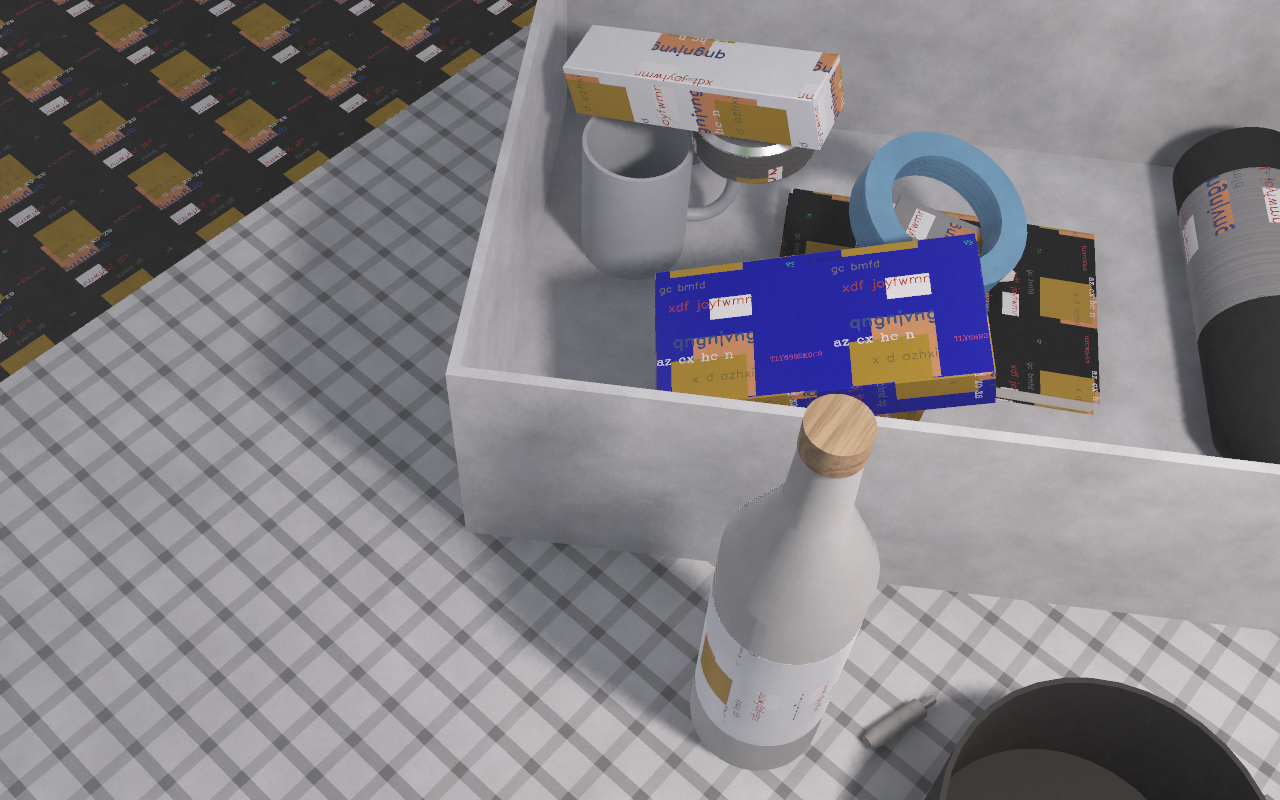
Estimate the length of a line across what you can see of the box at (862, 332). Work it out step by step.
Actual size ≈ 18.9 cm
Endpoints: (655, 358), (987, 317)
Size in the image = √((987 − 655)² + (358 − 317)²) = 335 px
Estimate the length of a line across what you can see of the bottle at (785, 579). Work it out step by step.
Actual size ≈ 7.3 cm
Endpoints: (716, 566), (872, 597)
Size in the image = √((872 − 716)² + (597 − 566)²) = 159 px
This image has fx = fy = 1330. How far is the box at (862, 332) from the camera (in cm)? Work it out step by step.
Distance = focal length × actual size ÷ size in the image = 1330 × 18.9 ÷ 335 = 75.0 cm
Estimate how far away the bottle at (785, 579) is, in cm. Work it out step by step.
Distance = focal length × actual size ÷ size in the image = 1330 × 7.3 ÷ 159 = 61.1 cm
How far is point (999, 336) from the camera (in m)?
0.924
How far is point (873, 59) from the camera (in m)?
0.993
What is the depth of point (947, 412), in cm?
90.4
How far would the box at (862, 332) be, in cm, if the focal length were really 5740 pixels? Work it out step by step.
Distance = focal length × actual size ÷ size in the image = 5740 × 18.9 ÷ 335 = 323.8 cm
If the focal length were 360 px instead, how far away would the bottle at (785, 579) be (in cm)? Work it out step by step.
Distance = focal length × actual size ÷ size in the image = 360 × 7.3 ÷ 159 = 16.5 cm
